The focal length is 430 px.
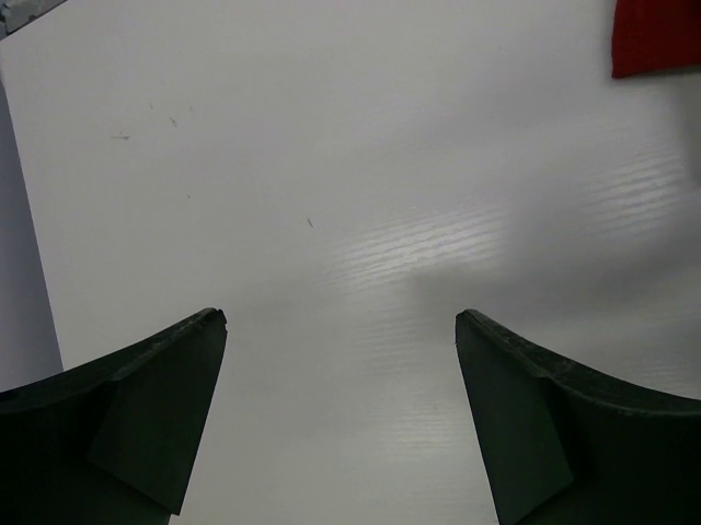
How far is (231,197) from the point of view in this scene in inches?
12.78

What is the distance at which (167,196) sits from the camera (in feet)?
1.136

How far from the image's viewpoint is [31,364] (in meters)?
0.402

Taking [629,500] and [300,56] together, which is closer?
[629,500]

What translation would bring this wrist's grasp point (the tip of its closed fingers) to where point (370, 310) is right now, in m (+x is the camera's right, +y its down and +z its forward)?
(0.017, 0.012, 0.141)

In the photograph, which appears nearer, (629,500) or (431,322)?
(629,500)

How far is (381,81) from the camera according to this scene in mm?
281

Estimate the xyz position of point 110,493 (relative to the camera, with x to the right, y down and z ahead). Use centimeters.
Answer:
(-4.8, 4.5, 8.4)

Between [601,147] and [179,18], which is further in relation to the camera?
[179,18]

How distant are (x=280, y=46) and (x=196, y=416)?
0.270m

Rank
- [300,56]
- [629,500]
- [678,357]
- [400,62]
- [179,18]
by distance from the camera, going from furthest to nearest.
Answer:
1. [179,18]
2. [300,56]
3. [400,62]
4. [678,357]
5. [629,500]

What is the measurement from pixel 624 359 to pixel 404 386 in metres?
0.130

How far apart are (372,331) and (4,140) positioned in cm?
41.5

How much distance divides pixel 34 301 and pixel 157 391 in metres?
0.405

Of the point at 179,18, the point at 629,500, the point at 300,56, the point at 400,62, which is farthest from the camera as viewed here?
the point at 179,18

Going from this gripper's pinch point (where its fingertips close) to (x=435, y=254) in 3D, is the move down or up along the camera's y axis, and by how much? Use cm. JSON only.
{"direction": "up", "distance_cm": 2.5}

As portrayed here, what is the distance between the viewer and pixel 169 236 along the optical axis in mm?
347

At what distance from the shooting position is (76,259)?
38.5 centimetres

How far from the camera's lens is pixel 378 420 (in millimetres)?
292

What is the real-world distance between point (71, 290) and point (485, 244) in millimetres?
364

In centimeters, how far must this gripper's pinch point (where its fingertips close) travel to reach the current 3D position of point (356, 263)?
14.5

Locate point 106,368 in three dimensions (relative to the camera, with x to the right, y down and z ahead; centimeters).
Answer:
(-5.4, 2.2, 9.2)

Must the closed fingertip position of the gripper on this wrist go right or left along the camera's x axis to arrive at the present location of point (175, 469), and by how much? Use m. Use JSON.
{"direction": "left", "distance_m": 0.042}

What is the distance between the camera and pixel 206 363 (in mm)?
138

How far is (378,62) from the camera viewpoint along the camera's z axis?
11.08 inches

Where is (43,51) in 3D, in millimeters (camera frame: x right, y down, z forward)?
(-284, -198, 388)

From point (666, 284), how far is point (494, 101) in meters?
0.142
